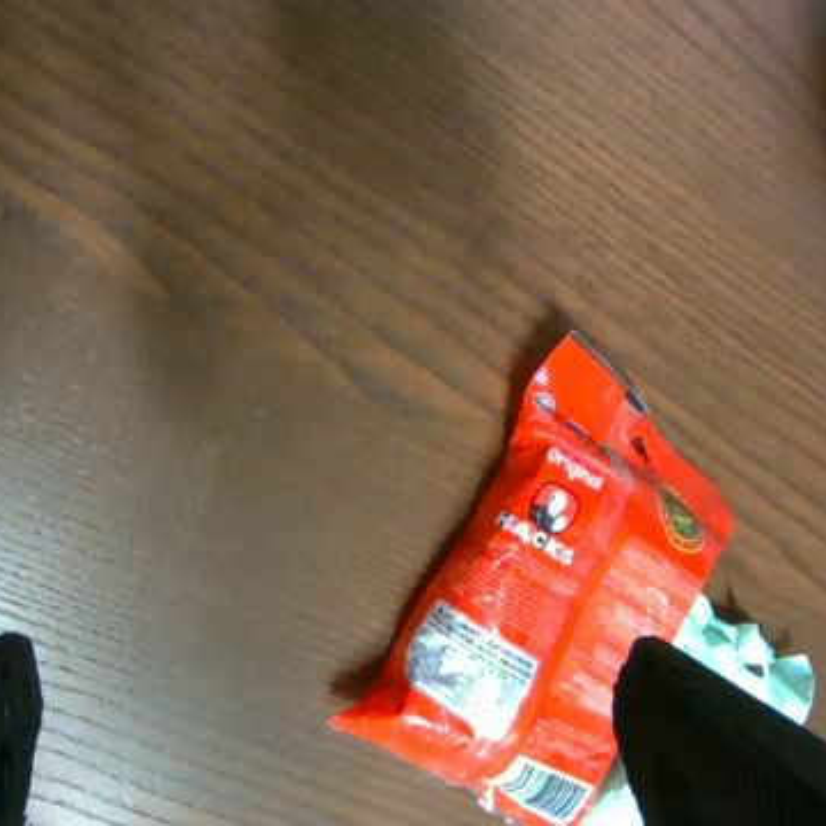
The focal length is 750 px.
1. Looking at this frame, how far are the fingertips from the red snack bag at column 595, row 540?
19.5cm
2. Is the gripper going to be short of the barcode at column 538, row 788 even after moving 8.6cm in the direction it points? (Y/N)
Y
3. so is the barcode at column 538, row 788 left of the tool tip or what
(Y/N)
N
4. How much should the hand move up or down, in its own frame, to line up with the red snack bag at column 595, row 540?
down by 8.4cm
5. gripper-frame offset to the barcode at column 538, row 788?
right by 7.9cm, down by 16.8cm and forward by 11.1cm
